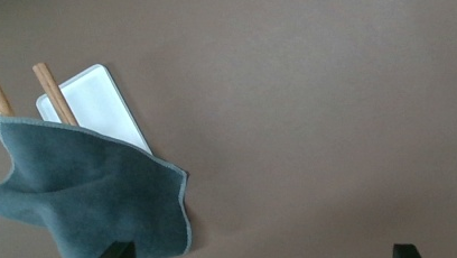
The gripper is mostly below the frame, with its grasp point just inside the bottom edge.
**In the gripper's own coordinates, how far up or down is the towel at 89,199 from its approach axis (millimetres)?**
down by 77 mm

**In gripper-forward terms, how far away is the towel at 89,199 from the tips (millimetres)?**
269 mm

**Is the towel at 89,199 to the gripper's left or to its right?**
left

